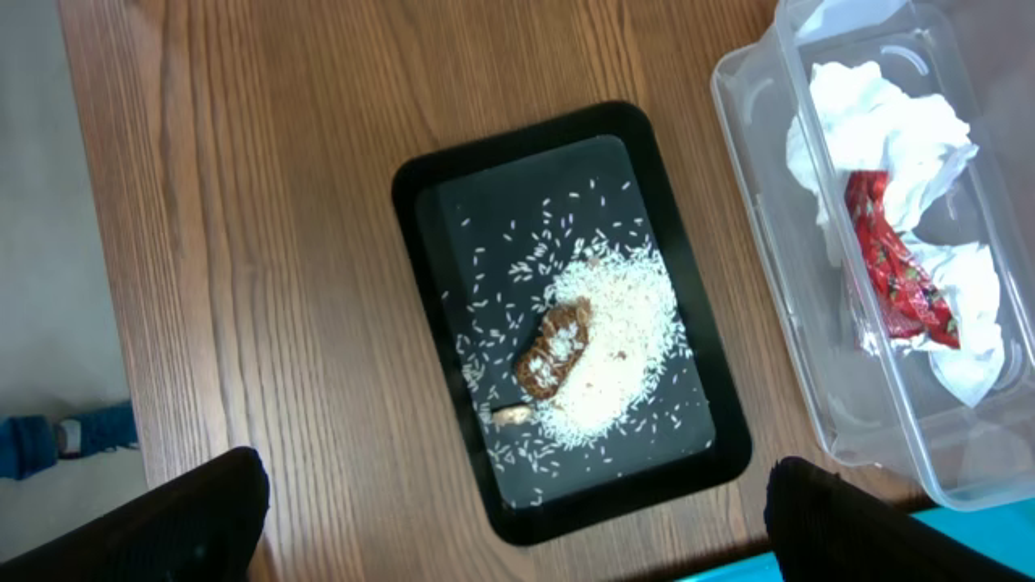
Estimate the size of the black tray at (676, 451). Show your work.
Actual size ≈ 28.7 cm
Edge pixels: (513, 132), (629, 511)
Size in pixels = √((629 - 513)² + (511 - 132)²) = 396 px
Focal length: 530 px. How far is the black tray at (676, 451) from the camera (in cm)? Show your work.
Depth = focal length × actual size / size in pixels = 530 × 28.7 / 396 = 38.4 cm
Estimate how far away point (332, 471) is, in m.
0.385
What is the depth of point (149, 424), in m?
0.383
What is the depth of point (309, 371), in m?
0.388
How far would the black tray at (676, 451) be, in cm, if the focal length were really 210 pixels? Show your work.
Depth = focal length × actual size / size in pixels = 210 × 28.7 / 396 = 15.2 cm
